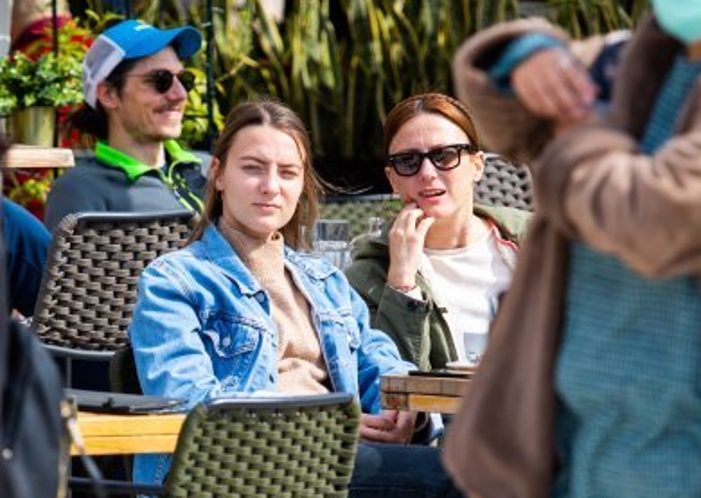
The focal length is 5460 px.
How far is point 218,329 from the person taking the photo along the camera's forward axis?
1072 cm

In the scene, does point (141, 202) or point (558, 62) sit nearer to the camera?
point (558, 62)

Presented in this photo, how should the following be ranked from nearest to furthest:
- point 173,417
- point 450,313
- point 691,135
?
point 691,135 < point 173,417 < point 450,313

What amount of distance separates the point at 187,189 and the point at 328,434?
16.6ft

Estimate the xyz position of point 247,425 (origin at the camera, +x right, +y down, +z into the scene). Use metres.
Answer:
(-0.17, 0.29, 9.12)

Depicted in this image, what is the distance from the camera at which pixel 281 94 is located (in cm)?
1876

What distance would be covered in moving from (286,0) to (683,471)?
13753mm

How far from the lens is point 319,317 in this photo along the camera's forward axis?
36.1 ft

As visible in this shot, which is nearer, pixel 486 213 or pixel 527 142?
pixel 527 142

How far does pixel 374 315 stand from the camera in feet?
38.1

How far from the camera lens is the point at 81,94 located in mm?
15699

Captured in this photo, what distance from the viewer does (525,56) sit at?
669 cm

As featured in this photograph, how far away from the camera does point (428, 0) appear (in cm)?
1864

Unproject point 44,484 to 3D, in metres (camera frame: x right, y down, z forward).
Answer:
(-0.38, 0.29, 6.78)

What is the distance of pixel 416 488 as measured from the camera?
10.4 meters

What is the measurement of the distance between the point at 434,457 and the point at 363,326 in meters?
0.76

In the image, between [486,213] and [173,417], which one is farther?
[486,213]

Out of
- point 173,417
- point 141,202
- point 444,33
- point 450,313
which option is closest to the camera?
point 173,417

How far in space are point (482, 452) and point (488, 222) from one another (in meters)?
5.23

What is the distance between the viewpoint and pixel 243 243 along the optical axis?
432 inches

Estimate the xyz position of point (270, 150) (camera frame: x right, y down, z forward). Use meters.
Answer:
(-0.16, -0.20, 10.88)

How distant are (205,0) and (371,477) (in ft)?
25.3

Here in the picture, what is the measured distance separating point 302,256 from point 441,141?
2.00 ft
